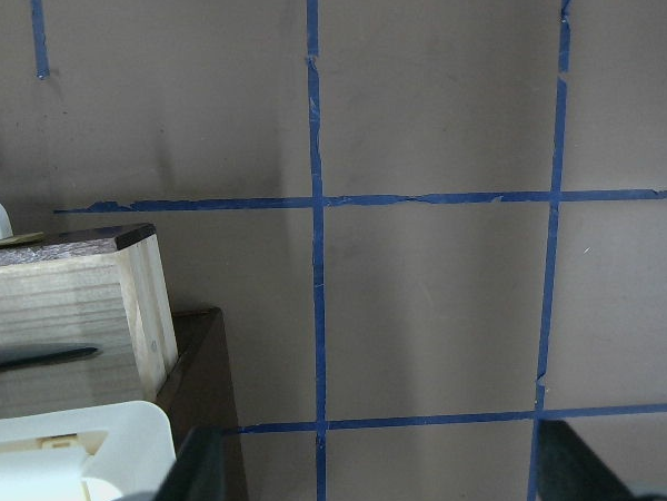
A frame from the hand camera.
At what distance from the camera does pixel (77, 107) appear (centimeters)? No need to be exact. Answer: approximately 47 cm
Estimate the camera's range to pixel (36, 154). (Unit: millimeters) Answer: approximately 478 mm
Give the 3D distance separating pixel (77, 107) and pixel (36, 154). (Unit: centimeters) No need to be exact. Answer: approximately 6 cm
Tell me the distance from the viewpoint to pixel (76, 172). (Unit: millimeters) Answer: approximately 483 mm
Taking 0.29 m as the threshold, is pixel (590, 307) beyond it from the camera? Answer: yes
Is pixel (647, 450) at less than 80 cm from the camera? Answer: yes
